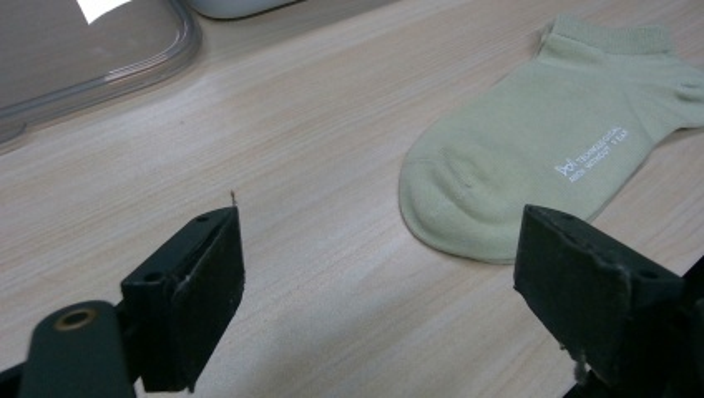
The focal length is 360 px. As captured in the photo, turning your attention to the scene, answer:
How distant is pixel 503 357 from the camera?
125mm

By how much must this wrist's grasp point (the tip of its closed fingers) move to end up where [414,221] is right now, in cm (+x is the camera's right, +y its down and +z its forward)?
(1.7, 0.2, 3.8)

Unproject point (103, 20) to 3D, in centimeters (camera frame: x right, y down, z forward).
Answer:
(-15.2, -11.0, 21.9)

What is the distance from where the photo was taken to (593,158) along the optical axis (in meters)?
0.171

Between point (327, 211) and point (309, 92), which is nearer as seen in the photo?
point (327, 211)

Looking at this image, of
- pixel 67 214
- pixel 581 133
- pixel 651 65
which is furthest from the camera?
pixel 651 65

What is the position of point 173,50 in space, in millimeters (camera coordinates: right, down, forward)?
(-101, -85, 203)

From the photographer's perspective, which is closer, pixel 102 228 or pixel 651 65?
pixel 102 228

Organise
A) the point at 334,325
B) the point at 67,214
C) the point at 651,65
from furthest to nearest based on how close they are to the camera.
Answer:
the point at 651,65 → the point at 67,214 → the point at 334,325

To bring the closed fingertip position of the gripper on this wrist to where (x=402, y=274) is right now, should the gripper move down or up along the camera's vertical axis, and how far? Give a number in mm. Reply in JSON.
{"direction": "down", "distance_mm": 22}

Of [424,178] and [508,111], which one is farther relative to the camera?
[508,111]

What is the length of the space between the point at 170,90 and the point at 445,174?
14.9cm

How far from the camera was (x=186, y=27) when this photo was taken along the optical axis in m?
0.214

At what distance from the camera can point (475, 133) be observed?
17.8 cm

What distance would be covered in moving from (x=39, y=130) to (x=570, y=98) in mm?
270

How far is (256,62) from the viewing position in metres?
0.203

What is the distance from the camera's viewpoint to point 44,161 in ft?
0.540

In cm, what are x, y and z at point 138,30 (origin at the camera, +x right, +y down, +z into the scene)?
(-12.8, -10.1, 21.4)

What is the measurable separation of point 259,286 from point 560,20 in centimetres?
24.2

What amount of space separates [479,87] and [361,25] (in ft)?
0.272

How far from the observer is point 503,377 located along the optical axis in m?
0.121

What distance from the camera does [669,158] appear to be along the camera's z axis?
173 mm

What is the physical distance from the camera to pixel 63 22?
0.216 meters

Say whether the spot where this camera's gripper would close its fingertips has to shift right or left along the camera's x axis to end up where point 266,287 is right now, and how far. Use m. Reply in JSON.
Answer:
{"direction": "left", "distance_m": 0.042}

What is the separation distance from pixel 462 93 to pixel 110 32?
20.8 cm

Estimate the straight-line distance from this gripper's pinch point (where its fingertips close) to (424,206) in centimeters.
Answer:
4.7

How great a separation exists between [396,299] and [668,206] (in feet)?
0.428
